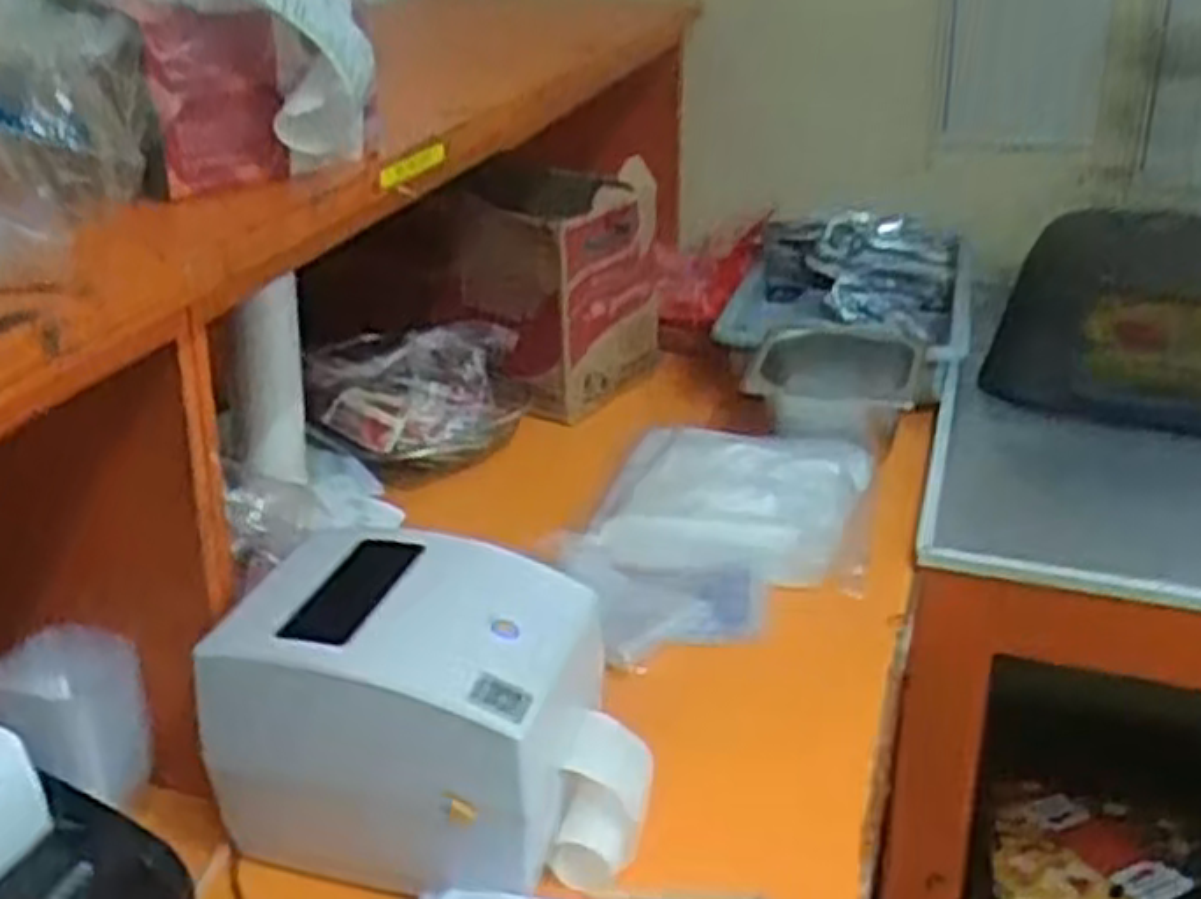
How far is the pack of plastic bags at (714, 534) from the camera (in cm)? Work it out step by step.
Edge pixels: (558, 547), (867, 547)
Actual size ≈ 28.3 cm
Size in the image = 867 − 558 = 309 px
Focal length ≈ 1250 px
Distance from the camera = focal length × actual size / size in the image = 1250 × 28.3 / 309 = 114.5 cm
